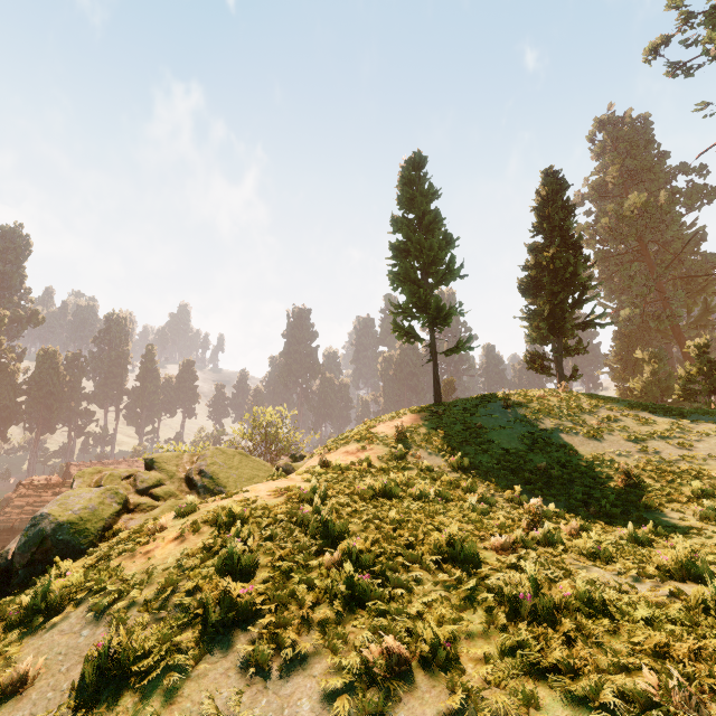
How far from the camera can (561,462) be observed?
43.4 feet

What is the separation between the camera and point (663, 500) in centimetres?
1035

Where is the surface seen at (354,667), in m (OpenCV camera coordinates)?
(-0.04, 3.22, 3.72)

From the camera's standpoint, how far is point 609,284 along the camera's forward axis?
61.7 meters

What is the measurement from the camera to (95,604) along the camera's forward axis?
17.5ft

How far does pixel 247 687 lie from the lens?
372 centimetres

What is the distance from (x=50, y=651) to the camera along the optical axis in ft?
15.3

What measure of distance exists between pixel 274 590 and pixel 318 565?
2.58 feet

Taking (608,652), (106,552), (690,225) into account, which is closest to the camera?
(608,652)

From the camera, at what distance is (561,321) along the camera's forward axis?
74.4ft

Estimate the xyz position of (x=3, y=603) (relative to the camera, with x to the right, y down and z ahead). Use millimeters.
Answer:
(-6390, 4432, 6461)

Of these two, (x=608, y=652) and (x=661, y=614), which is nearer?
(x=608, y=652)

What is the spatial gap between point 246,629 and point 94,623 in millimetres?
2356

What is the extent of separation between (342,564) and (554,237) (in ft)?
87.0

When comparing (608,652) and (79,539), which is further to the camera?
(79,539)

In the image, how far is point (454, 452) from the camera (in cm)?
1380

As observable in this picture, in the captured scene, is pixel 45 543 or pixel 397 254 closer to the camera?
pixel 45 543

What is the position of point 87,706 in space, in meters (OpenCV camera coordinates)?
(-2.84, 3.66, 3.76)

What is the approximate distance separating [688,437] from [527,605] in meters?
14.5

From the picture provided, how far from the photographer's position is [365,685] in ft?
11.6

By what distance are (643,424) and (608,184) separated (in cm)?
6605

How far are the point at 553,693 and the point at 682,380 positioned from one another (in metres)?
39.2

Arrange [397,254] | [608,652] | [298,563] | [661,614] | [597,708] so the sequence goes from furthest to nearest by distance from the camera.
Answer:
[397,254], [298,563], [661,614], [608,652], [597,708]
